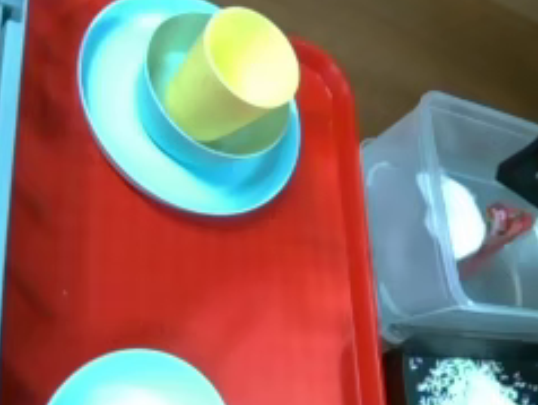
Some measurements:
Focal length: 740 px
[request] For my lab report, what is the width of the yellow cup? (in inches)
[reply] About 2.6 inches across.
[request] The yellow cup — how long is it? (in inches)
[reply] close to 3.7 inches
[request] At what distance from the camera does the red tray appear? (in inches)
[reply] Depth: 21.0 inches.
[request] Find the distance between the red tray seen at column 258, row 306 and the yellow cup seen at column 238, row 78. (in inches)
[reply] Roughly 6.6 inches.
